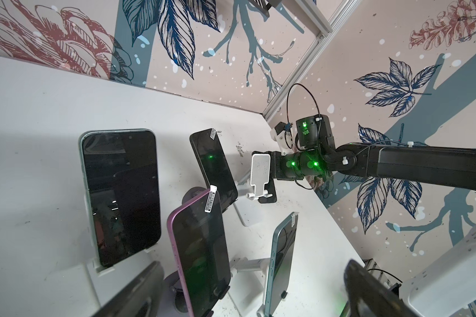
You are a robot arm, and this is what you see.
1. If the gripper and the purple phone at pixel (195, 227) were listed in the camera's left-to-right order, would the purple phone at pixel (195, 227) come last?
a. yes
b. no
b. no
2. Which side of the blue-edged phone at pixel (284, 235), right or left in the image, would need padding to protect it from a sideways knock against the purple phone at pixel (195, 227)?
a. left
b. right
a. left
